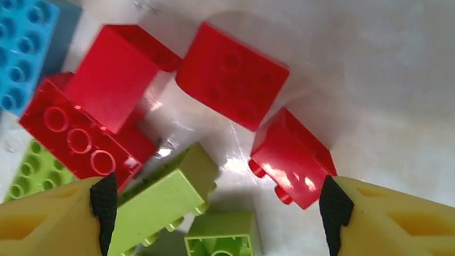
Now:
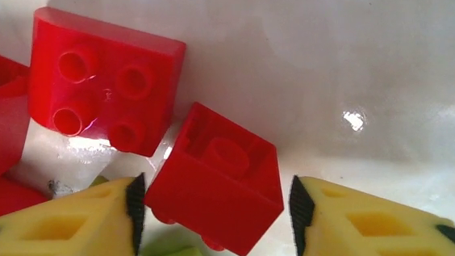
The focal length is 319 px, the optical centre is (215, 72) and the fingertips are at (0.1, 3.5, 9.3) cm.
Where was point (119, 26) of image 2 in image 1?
[248, 44]
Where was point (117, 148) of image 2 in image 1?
[236, 119]
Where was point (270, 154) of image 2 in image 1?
[327, 153]
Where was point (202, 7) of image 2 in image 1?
[306, 45]
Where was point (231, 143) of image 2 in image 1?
[306, 136]
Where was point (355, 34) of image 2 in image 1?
[403, 87]
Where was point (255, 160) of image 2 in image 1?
[319, 152]
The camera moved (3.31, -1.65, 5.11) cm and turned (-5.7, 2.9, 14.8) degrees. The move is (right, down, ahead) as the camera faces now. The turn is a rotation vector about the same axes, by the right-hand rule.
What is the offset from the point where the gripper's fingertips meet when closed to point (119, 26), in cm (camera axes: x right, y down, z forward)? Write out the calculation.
Match in image 1: (248, 44)
Lens distortion: small
Without the rotation = (248, 44) rotated by (5.7, -2.9, -14.8) degrees = (220, 7)
Disparity in x = 220 - 119 = 101 px
Pixels from centre = 220 - 215 = 5 px
Depth = (focal length * move right - pixels from centre * move ahead) / disparity = (319 * 3.31 - 5 * 5.11) / 101 = (1055.89 - 25.55) / 101 = 1030.34 / 101 = 10.2 cm
Right of the camera = (x - centre x) * depth / focal length = (119 - 215) * 10.2 / 319 = -3.1 cm
Down from the camera = (y - centre y) * depth / focal length = (26 - 72) * 10.2 / 319 = -1.5 cm
From the fingertips = (right, down, depth) - fingertips = (-3.1, -1.5, 10.2) - (0.1, 3.5, 9.3) = (-3.2, -5.0, 0.9) cm
Between the fingers? no
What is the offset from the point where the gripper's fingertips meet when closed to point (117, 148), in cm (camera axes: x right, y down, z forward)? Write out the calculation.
Match in image 1: (236, 119)
Lens distortion: small
Without the rotation = (236, 119) rotated by (5.7, -2.9, -14.8) degrees = (227, 82)
Disparity in x = 227 - 117 = 110 px
Pixels from centre = 227 - 215 = 12 px
Depth = (focal length * move right - pixels from centre * move ahead) / disparity = (319 * 3.31 - 12 * 5.11) / 110 = (1055.89 - 61.32) / 110 = 994.57 / 110 = 9.0 cm
Right of the camera = (x - centre x) * depth / focal length = (117 - 215) * 9.0 / 319 = -2.8 cm
Down from the camera = (y - centre y) * depth / focal length = (148 - 72) * 9.0 / 319 = 2.1 cm
From the fingertips = (right, down, depth) - fingertips = (-2.8, 2.1, 9.0) - (0.1, 3.5, 9.3) = (-2.9, -1.4, -0.3) cm
Between the fingers? maybe
